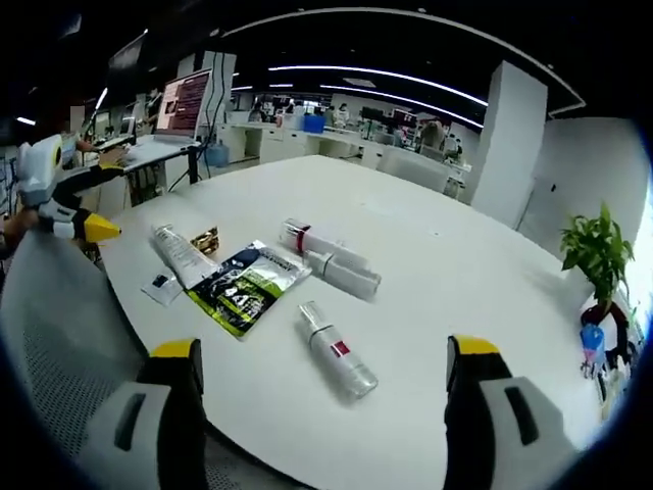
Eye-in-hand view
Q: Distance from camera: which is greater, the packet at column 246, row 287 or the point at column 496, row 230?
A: the point at column 496, row 230
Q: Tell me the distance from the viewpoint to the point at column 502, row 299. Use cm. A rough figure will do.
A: 33 cm
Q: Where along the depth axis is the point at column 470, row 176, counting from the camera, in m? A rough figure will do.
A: 2.22 m
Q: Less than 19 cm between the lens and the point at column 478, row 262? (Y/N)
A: N
